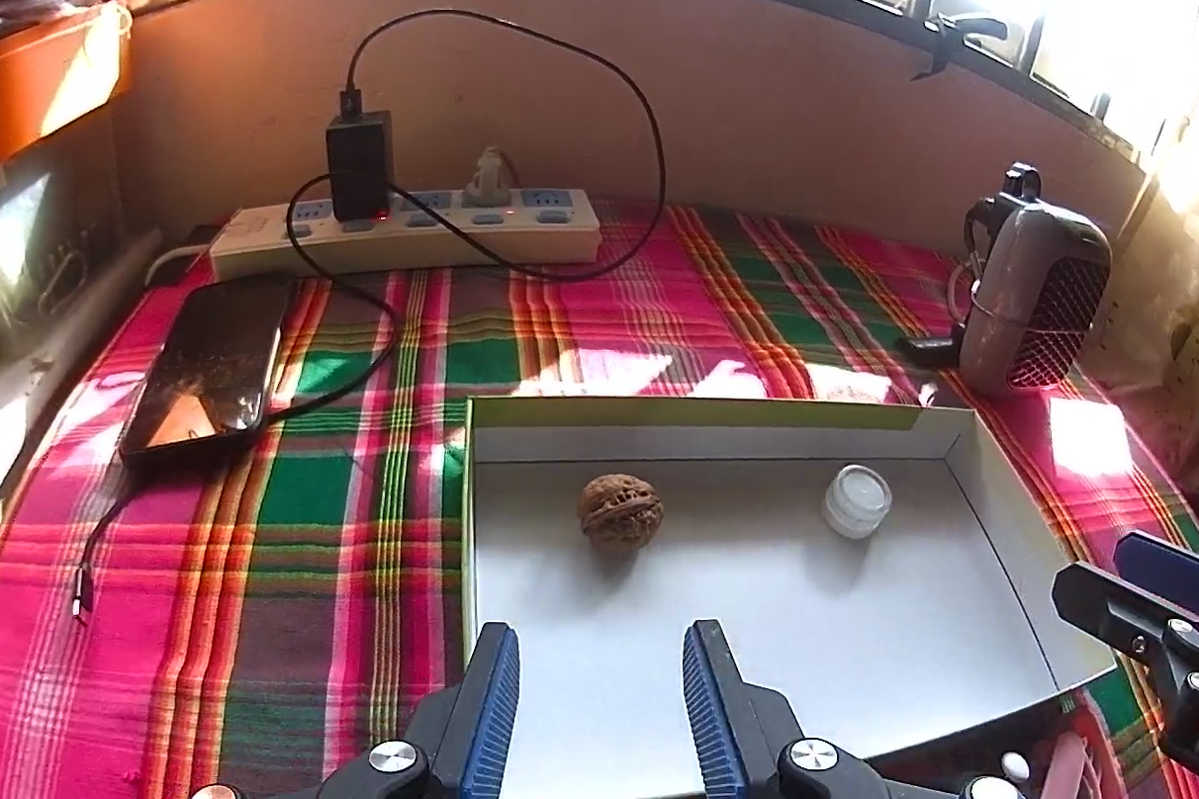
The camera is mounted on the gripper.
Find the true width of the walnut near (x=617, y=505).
3.0 cm
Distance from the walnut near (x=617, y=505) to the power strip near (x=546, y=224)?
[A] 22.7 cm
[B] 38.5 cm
A
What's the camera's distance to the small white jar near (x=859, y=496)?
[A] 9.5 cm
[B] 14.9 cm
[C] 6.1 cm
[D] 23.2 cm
D
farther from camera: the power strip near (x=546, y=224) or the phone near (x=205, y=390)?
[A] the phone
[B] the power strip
B
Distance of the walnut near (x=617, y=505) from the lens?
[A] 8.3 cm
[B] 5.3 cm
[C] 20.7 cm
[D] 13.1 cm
C
